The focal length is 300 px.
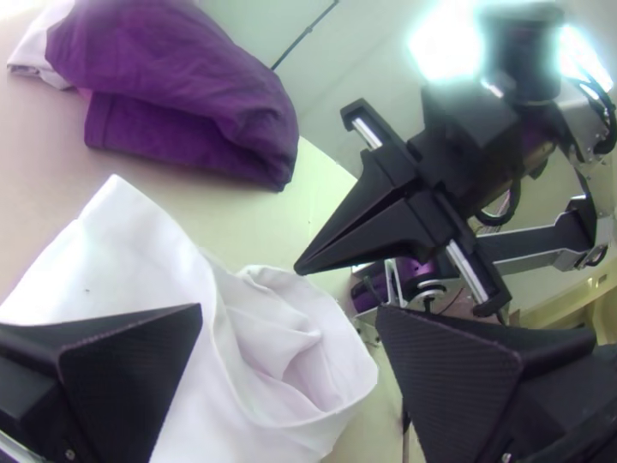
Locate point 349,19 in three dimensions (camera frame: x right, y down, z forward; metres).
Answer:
(0.218, -1.037, 1.169)

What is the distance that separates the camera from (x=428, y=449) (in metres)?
0.066

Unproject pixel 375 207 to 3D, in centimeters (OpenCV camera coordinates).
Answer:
(3.7, -1.3, 16.2)

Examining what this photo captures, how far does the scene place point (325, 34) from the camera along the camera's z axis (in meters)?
1.254

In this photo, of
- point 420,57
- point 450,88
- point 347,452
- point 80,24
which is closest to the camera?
point 450,88

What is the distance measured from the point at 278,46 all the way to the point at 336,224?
150.4cm

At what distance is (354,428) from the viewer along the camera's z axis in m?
0.266

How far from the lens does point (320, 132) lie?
67.19 inches

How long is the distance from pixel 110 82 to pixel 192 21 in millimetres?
113

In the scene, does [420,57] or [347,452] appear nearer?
[347,452]

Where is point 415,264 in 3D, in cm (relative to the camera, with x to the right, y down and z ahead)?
(11.9, 3.6, 31.3)

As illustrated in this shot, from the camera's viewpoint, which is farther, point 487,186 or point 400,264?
point 400,264

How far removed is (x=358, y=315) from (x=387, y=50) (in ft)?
4.715

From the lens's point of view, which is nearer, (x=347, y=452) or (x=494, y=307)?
(x=494, y=307)

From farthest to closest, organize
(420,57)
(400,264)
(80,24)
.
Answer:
(420,57) > (400,264) > (80,24)

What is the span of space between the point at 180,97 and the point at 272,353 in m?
0.205

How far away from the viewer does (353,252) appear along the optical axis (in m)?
0.161

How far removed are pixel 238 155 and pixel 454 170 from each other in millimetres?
216

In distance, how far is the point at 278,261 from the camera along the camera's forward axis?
0.314m

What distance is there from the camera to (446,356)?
0.065 metres

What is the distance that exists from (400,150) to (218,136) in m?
0.179

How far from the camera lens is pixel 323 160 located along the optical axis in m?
0.502

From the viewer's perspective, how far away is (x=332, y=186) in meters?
0.475
